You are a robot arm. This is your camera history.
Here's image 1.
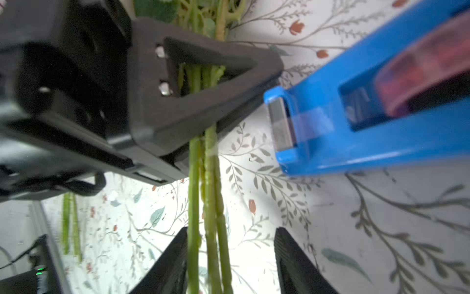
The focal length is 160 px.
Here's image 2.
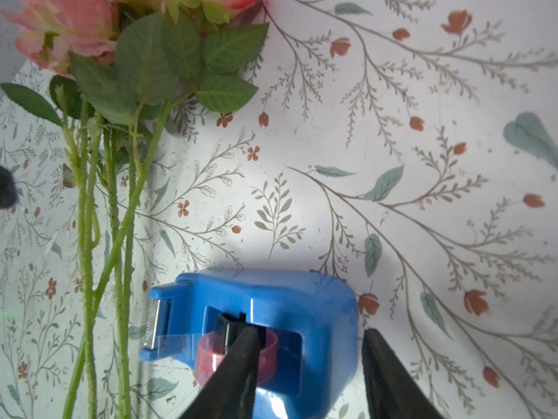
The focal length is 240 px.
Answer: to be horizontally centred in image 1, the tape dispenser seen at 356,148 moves left.
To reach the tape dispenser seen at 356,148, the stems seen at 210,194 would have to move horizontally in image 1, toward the right.
